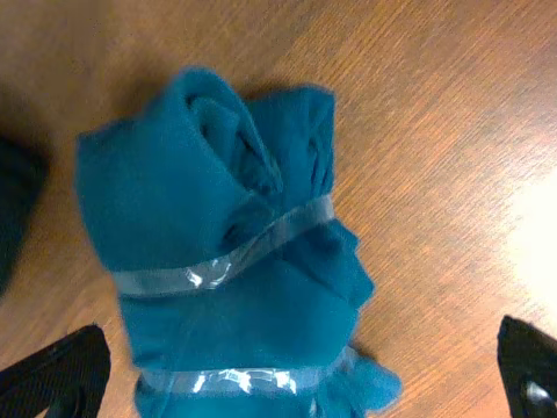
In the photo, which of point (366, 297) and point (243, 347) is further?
point (366, 297)

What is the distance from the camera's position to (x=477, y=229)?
0.645 feet

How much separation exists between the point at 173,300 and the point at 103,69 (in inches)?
5.64

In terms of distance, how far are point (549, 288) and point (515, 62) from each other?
11.8 cm

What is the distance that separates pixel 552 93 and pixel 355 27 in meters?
0.103

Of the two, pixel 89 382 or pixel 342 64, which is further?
pixel 342 64

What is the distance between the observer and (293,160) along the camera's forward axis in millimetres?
196

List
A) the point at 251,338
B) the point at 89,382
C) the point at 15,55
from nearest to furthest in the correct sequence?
the point at 89,382 → the point at 251,338 → the point at 15,55

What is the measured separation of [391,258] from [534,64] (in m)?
0.120

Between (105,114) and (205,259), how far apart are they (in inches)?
4.60

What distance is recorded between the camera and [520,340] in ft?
0.273

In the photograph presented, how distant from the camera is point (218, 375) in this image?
0.187 meters

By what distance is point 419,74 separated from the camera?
0.191 metres

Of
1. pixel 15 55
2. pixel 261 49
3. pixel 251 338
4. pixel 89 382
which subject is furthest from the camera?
pixel 15 55

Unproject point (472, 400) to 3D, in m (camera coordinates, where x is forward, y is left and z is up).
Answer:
(0.211, -0.111, -0.109)

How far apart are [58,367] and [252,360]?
116 millimetres

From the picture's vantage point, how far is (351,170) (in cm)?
20.5

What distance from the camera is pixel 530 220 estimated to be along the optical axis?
191 millimetres

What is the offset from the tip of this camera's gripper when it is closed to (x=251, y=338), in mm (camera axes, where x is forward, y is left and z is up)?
(86, 15, -27)

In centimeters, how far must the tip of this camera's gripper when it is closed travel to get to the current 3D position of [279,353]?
9.0

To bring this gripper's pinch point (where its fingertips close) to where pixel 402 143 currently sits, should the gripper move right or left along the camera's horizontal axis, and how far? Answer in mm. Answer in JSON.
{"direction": "right", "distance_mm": 64}

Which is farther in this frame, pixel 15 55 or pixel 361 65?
pixel 15 55

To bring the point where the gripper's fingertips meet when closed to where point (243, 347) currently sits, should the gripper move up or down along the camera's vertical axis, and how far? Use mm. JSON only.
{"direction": "down", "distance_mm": 32}

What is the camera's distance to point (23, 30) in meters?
0.232

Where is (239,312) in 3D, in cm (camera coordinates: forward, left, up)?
(18.4, 1.9, -5.1)

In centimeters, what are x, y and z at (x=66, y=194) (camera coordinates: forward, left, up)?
(24.3, 13.6, 0.9)

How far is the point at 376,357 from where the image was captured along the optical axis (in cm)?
21.8
